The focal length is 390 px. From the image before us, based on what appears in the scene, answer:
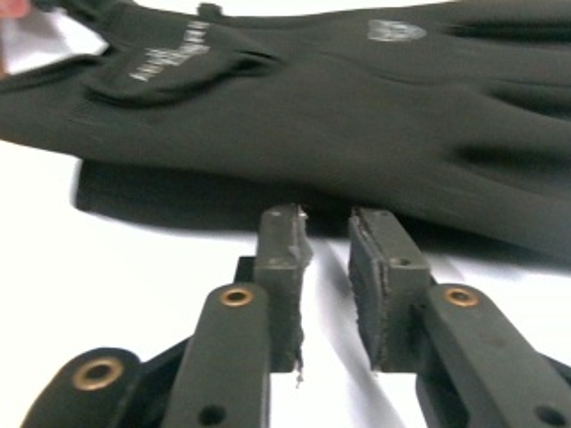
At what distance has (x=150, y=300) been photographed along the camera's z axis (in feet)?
0.384

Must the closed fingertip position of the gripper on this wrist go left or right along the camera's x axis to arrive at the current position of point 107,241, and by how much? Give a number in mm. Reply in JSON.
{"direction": "left", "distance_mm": 72}

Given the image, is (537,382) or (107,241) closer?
(537,382)

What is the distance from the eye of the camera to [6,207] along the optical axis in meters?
0.159

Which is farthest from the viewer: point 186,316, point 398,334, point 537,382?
point 186,316

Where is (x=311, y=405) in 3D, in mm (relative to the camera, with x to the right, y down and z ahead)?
(6, 48, 96)

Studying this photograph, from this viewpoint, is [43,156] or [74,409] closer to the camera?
[74,409]

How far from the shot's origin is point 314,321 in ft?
0.337

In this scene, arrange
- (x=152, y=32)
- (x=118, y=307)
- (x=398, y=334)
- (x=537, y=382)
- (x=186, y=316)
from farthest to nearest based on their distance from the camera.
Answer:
(x=152, y=32)
(x=118, y=307)
(x=186, y=316)
(x=398, y=334)
(x=537, y=382)

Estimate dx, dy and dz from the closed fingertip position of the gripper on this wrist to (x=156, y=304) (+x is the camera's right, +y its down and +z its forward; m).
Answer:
(-0.049, 0.020, 0.003)

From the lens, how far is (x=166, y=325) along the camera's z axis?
0.358 feet

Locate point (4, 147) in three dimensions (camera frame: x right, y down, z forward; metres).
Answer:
(-0.127, -0.030, 0.177)

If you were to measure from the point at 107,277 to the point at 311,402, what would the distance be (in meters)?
0.077

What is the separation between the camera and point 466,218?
3.46 inches

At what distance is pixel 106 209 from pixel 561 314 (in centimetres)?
14.4

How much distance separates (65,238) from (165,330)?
0.204 feet

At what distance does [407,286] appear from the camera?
71 mm

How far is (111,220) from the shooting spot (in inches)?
5.53

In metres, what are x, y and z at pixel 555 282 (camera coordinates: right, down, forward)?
(0.070, 0.018, 0.098)

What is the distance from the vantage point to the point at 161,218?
136 mm

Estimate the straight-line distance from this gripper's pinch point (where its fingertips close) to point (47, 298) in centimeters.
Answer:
9.9

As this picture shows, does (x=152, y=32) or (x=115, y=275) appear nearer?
(x=115, y=275)

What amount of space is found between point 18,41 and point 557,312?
276mm

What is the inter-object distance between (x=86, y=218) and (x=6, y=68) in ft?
0.422

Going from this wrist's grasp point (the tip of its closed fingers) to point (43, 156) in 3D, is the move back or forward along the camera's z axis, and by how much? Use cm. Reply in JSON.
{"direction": "forward", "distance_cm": 5.8}

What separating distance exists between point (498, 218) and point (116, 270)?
11.2 centimetres

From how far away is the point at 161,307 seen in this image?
0.114 meters
